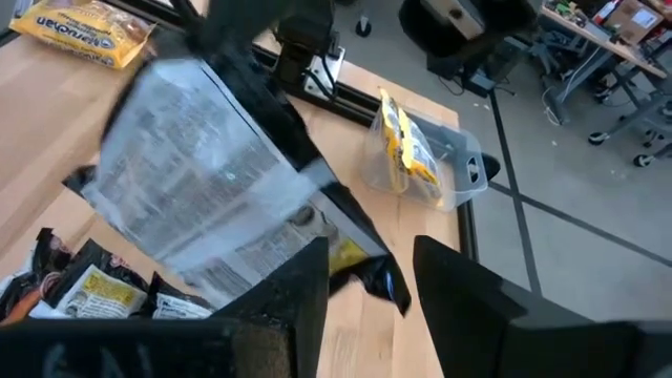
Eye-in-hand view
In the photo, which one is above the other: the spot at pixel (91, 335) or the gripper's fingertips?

In the photo, the gripper's fingertips are above the spot at pixel (91, 335).

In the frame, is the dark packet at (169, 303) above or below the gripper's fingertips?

The dark packet at (169, 303) appears below the gripper's fingertips in the frame.

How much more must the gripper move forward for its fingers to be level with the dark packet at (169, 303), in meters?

Close to 0.125 meters.

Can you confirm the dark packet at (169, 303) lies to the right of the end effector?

No

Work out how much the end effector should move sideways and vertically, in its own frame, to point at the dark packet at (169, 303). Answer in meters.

Go 0.146 meters left and 0.124 meters down.

